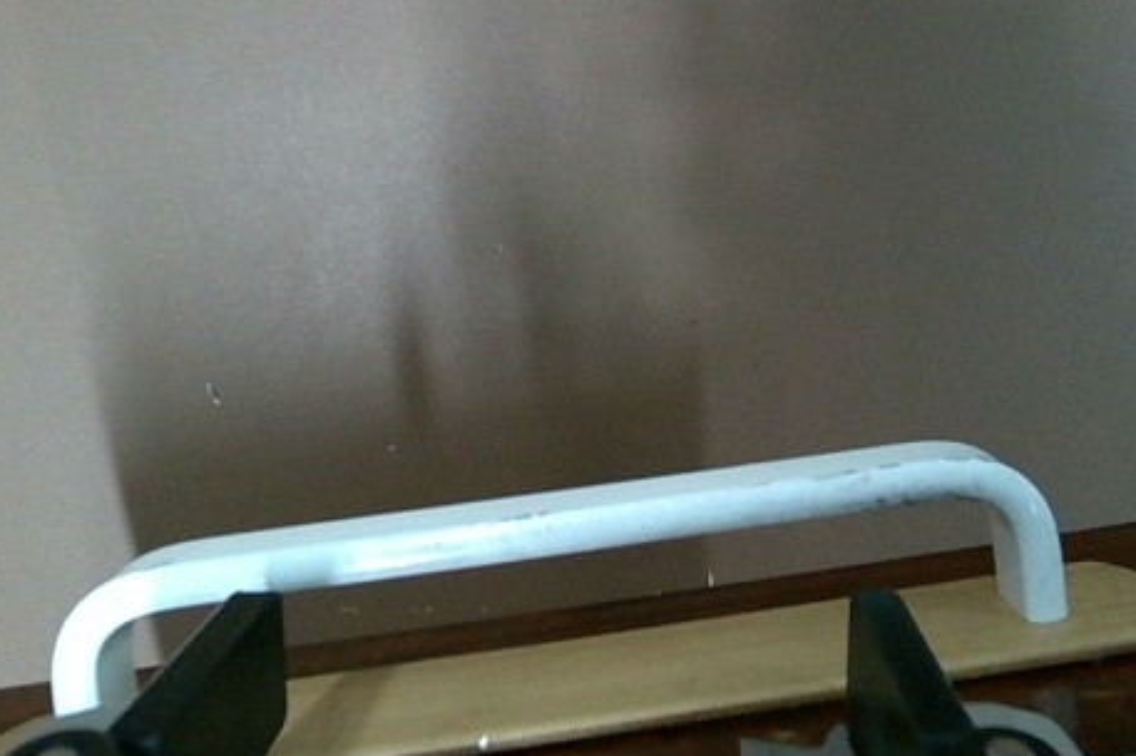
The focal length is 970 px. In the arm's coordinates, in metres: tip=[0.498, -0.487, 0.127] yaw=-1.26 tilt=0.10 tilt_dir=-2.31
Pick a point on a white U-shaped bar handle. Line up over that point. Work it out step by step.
White U-shaped bar handle: pixel (570, 523)
Going straight down, the gripper lands at: (574, 381)
Offset right in the picture ≈ 0.001 m
Offset up in the picture ≈ 0.019 m, after correcting for the viewing angle (in raw pixels, the point is below the landing spot)
Picture right, in the arm's axes = (cos(yaw), sin(yaw)) = (cos(-1.26), sin(-1.26)) = (0.306, -0.952)
Picture up, in the arm's axes = (-sin(yaw), cos(yaw)) = (0.952, 0.306)
Move = offset right × picture right + offset up × picture up = 0.001 × (0.306, -0.952) + 0.019 × (0.952, 0.306) = (0.018, 0.005) m
Goal = tip + move = (0.498, -0.487) + (0.018, 0.005) = (0.516, -0.482) m
Distance to move = √(0.018² + 0.005²) = 0.019 m
Lined up before moving (within 0.02 m)? 0.019 < 0.02, so yes
